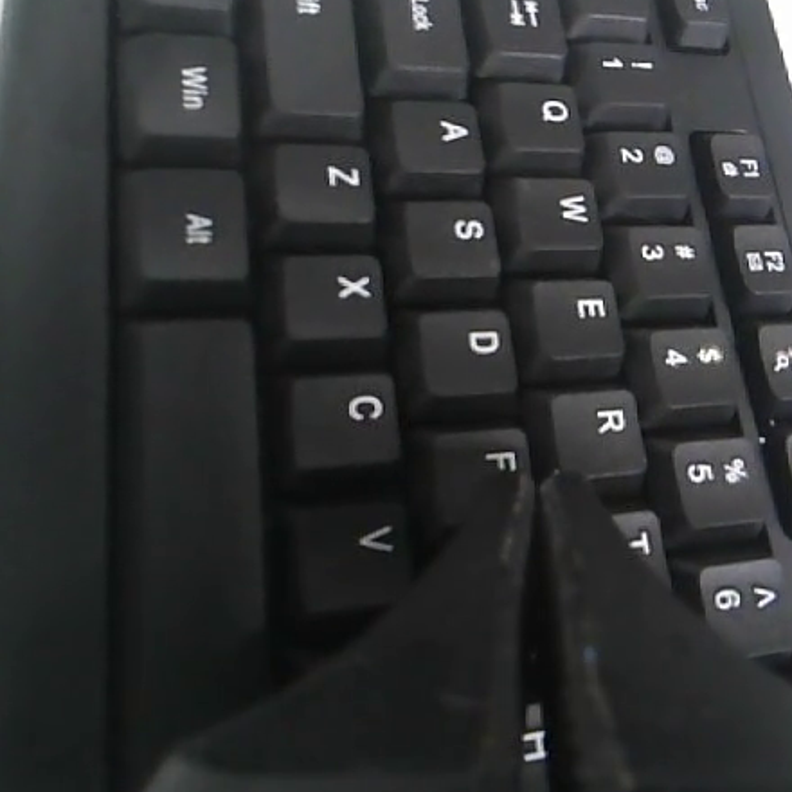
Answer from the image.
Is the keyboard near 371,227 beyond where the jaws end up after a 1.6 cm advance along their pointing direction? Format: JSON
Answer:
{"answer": true}
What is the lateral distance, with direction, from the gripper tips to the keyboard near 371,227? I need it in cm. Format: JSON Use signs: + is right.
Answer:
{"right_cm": -2.5}
